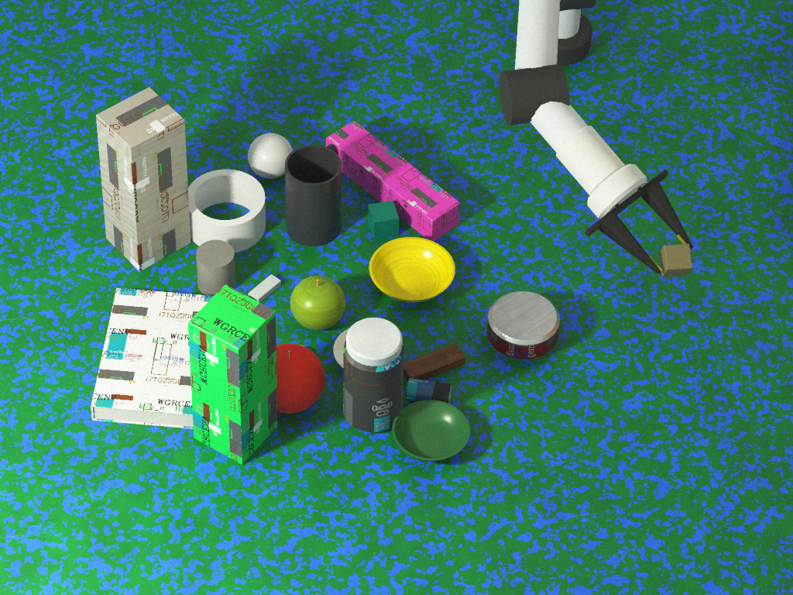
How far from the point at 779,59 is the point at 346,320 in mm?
731

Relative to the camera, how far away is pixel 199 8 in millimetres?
3565

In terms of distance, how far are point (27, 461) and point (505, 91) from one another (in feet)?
2.300

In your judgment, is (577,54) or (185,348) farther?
(577,54)

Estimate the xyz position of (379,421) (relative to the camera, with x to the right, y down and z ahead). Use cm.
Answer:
(-2.0, 14.1, 306.7)

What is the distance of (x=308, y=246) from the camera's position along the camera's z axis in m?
3.281

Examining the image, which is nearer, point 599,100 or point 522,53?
point 522,53

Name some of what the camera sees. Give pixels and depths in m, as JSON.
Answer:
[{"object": "box", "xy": [233, 373], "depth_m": 2.939}, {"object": "block", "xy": [675, 260], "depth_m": 3.100}]

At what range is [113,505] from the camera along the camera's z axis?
3.009 meters

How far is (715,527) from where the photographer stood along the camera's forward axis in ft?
9.866

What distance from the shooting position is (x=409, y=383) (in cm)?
310.5

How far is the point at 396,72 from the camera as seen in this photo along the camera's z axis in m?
3.491

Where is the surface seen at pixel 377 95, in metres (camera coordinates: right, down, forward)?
(-0.024, -0.260, 3.462)

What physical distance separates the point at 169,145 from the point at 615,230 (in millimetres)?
528

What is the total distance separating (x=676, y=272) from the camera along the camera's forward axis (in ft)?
10.202

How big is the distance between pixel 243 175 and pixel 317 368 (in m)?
0.333

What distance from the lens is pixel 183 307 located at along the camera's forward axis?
125.01 inches

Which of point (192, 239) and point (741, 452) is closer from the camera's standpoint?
point (741, 452)
